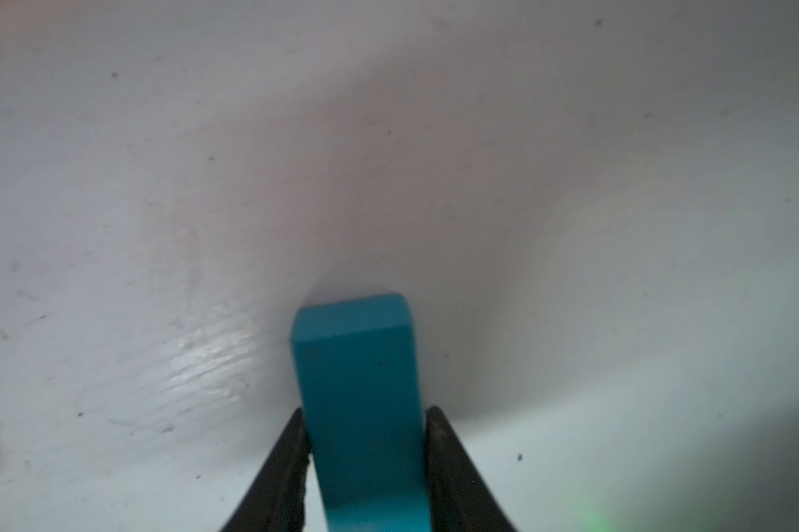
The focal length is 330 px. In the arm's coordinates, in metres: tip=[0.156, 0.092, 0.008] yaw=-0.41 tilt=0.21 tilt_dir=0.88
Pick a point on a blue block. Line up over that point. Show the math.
Blue block: pixel (359, 378)
Spot straight below the gripper: (362, 425)
Gap right in the picture ≈ -0.001 m
Gap up in the picture ≈ 0.022 m
Picture right, in the arm's axes = (cos(yaw), sin(yaw)) = (cos(-0.41), sin(-0.41)) = (0.917, -0.399)
Picture up, in the arm's axes = (-sin(yaw), cos(yaw)) = (0.399, 0.917)
Move = gap right × picture right + gap up × picture up = -0.001 × (0.917, -0.399) + 0.022 × (0.399, 0.917) = (0.008, 0.021) m
New position = tip + move = (0.156, 0.092) + (0.008, 0.021) = (0.164, 0.113) m
Length of the move = √(0.008² + 0.021²) = 0.022 m
Lined up to begin with (within 0.02 m)? 0.022 ≥ 0.02, so no
